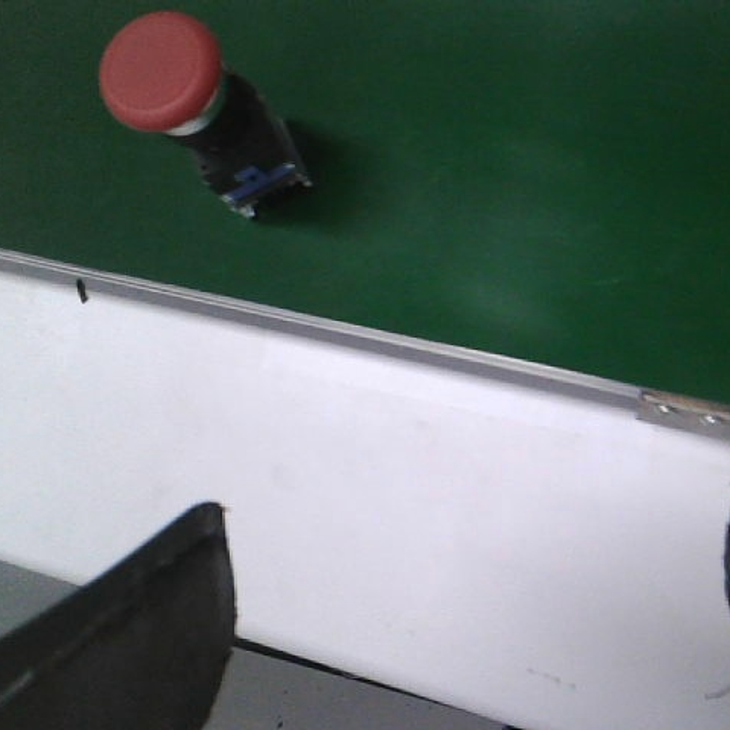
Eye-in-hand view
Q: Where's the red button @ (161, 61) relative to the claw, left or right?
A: Easy: left.
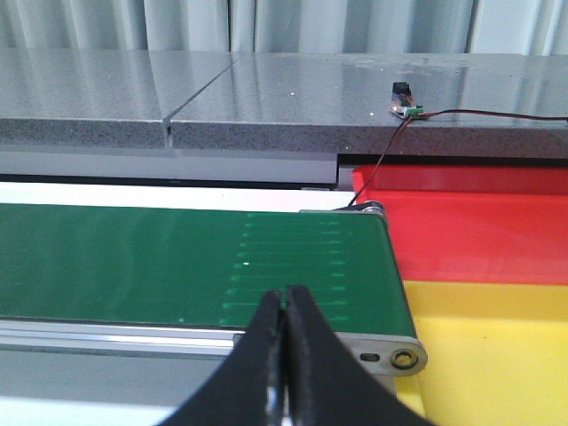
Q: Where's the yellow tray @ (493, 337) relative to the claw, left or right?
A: Easy: right.
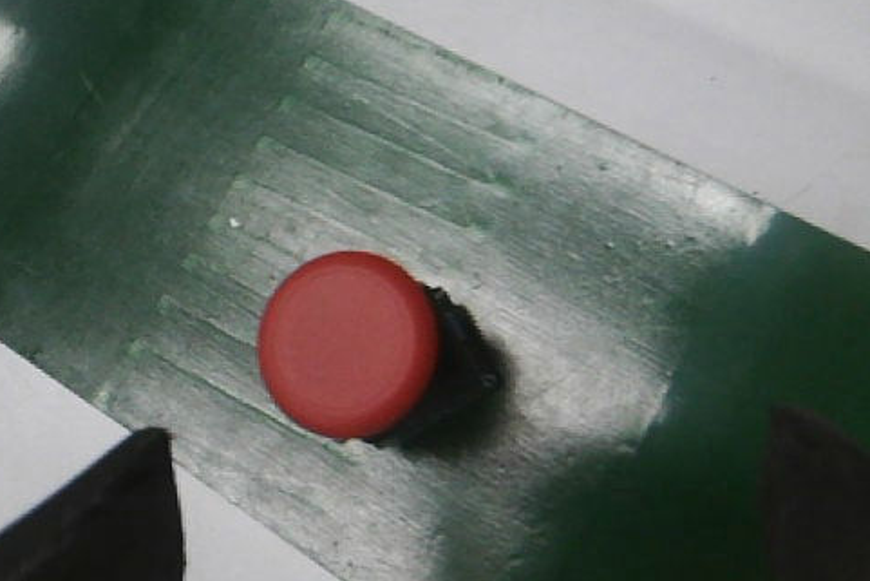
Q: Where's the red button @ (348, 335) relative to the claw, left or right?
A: Easy: left.
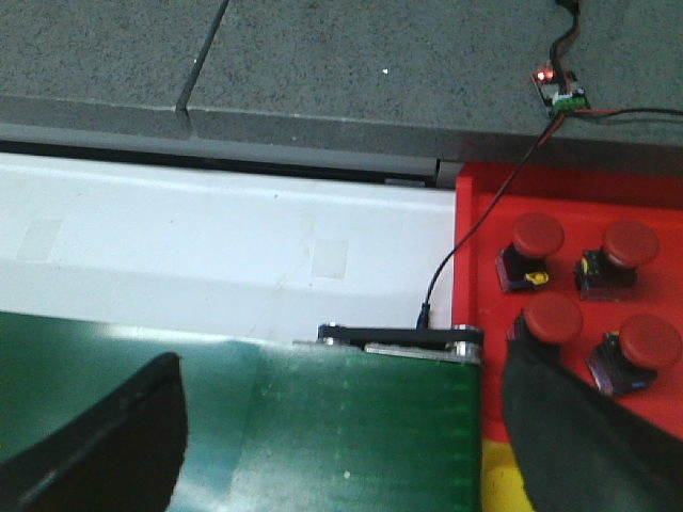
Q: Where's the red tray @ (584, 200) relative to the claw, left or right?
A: Easy: right.
